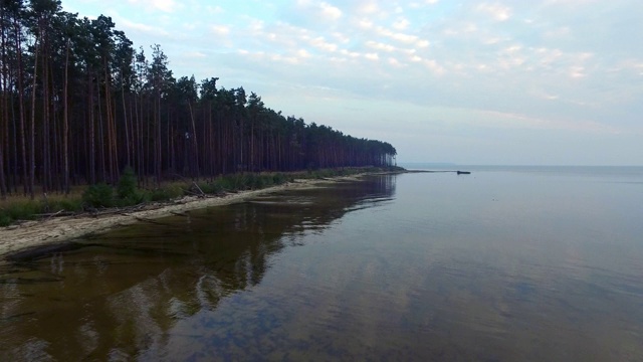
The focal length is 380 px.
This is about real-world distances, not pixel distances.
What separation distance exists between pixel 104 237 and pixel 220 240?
224 inches

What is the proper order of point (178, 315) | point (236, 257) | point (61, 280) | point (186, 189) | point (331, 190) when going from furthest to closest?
point (331, 190) > point (186, 189) > point (236, 257) > point (61, 280) > point (178, 315)

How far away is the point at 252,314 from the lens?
9.70 meters

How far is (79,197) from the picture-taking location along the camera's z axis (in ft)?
88.4

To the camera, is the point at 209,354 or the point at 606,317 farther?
the point at 606,317

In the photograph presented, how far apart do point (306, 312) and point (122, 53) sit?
135 feet

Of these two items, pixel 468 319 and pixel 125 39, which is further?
pixel 125 39

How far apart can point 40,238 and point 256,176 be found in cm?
4118

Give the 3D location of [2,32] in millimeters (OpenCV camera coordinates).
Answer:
(-20887, -9703, 24859)

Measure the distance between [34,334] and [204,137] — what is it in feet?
160

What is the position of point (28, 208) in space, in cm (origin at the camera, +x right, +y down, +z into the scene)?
(-1654, 156, 2144)

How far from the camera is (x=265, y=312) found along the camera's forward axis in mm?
9859

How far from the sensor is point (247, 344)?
804 cm

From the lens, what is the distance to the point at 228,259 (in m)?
15.4

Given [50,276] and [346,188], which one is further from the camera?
[346,188]

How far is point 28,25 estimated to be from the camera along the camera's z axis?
88.9 feet

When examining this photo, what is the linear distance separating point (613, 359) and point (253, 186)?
163 feet

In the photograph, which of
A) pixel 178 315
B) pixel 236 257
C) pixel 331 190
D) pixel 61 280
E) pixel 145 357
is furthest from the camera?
pixel 331 190

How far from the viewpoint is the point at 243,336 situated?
8.43 metres

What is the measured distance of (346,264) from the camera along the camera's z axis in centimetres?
1503

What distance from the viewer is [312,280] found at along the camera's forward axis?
12.9 metres

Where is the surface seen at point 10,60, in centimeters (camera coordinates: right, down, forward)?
(-2388, -922, 2916)

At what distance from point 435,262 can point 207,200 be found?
27.8m
